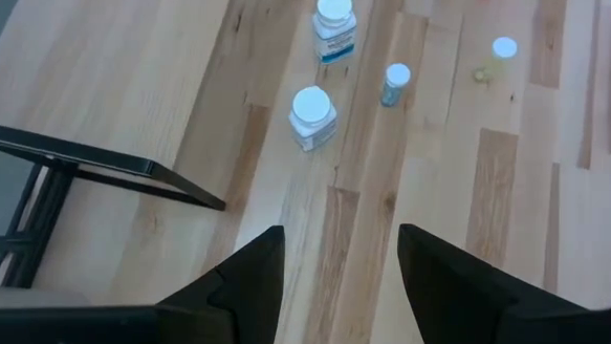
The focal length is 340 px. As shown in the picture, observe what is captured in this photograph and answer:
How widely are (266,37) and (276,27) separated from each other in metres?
0.020

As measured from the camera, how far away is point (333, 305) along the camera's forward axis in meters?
0.382

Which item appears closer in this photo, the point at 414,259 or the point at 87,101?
the point at 414,259

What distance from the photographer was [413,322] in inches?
14.71

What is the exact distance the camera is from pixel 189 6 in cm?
31.3

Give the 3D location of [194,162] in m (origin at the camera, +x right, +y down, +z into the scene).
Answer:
(-0.141, -0.012, 0.434)

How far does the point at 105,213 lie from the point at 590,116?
62.2cm

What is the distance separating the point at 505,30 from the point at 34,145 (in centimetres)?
54.5

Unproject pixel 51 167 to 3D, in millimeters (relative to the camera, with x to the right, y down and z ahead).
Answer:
(-307, -5, 411)

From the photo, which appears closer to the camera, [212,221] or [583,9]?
[212,221]

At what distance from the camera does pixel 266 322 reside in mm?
81

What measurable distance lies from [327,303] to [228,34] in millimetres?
380

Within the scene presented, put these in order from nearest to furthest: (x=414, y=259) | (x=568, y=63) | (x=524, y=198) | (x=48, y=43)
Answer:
(x=414, y=259) → (x=48, y=43) → (x=524, y=198) → (x=568, y=63)

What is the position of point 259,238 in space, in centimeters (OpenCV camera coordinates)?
(-1.3, 1.8, 9.4)

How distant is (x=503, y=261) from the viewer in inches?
15.13

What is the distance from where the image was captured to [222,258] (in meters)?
0.402

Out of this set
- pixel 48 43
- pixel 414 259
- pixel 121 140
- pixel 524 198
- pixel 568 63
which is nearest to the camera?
pixel 414 259

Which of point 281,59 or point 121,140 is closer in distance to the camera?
point 121,140

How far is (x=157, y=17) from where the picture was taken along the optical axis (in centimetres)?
31.1

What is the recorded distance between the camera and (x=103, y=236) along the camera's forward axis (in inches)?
16.32

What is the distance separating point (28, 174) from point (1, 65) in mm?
173

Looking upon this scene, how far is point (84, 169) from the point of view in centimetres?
43.3

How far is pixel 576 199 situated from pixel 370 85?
11.25 inches
